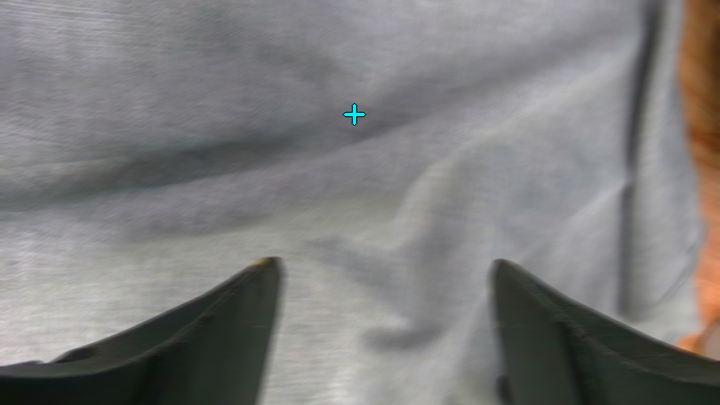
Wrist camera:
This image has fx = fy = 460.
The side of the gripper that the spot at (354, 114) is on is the left.
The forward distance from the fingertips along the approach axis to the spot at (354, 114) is 3 in.
